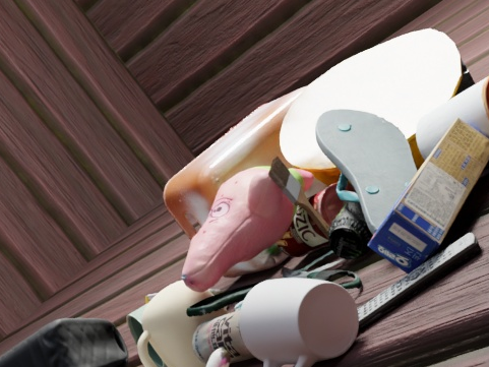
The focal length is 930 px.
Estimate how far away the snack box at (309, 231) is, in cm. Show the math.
Edge pixels: (332, 185), (293, 257)
Physical size parallel to the image plane ≈ 10.4 cm
Apparent size = √((332 - 293)² + (257 - 185)²) = 82 px
Distance from the camera = focal length · physical size / apparent size = 930 · 10.4 / 82 = 118.0 cm
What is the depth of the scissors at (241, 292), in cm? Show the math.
Edge pixels: (186, 309), (362, 282)
Physical size parallel to the image plane ≈ 19.7 cm
Apparent size = √((362 - 186)² + (309 - 282)²) = 178 px
Distance from the camera = focal length · physical size / apparent size = 930 · 19.7 / 178 = 102.9 cm
